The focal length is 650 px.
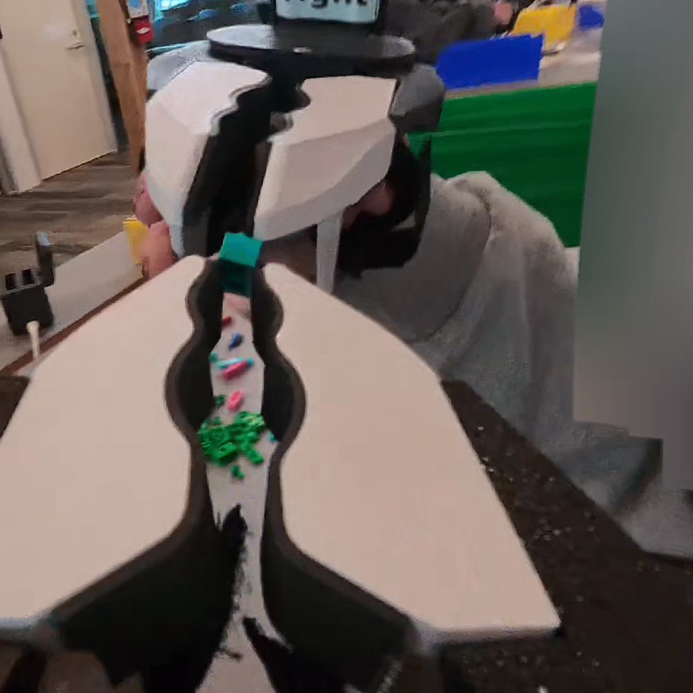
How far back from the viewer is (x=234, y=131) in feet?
0.53

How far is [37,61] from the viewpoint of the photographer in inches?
175.34

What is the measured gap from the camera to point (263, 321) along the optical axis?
12.1 cm

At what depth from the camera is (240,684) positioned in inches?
11.85

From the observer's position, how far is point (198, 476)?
0.255 feet

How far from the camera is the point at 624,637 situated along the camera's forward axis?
69 millimetres

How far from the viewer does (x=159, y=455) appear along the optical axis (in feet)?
0.26

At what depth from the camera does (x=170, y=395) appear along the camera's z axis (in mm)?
89

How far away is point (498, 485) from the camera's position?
0.08 meters
